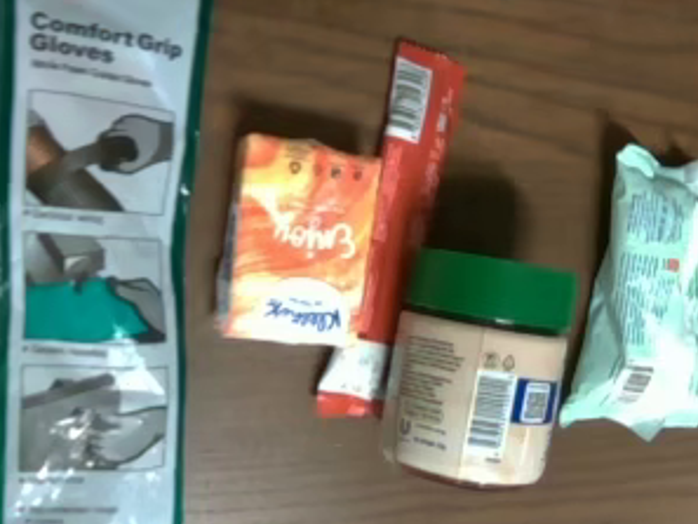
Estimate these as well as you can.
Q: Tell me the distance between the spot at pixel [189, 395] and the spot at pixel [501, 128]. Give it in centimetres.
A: Approx. 17.5 centimeters.
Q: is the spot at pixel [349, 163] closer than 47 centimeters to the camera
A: Yes.
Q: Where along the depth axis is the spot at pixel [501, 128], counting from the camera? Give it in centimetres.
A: Approx. 33.8 centimeters.
